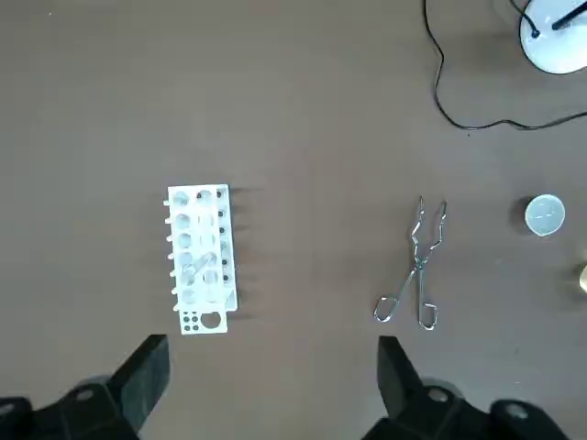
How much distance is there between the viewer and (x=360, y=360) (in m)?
0.64

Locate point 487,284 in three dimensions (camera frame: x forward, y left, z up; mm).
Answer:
(620, -337, -105)

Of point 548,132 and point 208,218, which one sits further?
point 548,132

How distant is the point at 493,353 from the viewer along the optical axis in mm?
636

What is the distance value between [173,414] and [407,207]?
22.29 inches

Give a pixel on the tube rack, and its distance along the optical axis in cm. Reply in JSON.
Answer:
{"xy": [201, 258], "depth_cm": 52.0}

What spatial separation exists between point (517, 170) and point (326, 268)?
362mm

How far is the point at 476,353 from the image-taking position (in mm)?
636

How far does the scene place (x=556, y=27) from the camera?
21.01 inches

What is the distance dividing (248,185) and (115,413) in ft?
1.73

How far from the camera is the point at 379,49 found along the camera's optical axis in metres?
0.57

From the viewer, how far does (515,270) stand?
61.6 centimetres

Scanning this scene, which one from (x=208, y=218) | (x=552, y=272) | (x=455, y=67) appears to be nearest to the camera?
(x=208, y=218)

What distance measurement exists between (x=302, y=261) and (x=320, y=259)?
3.2cm

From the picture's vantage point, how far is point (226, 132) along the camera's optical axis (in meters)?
0.59

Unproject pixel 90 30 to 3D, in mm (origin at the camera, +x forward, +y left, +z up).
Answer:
(569, 330, 314)

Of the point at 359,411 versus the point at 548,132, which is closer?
the point at 548,132

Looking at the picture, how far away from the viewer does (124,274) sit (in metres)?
0.62
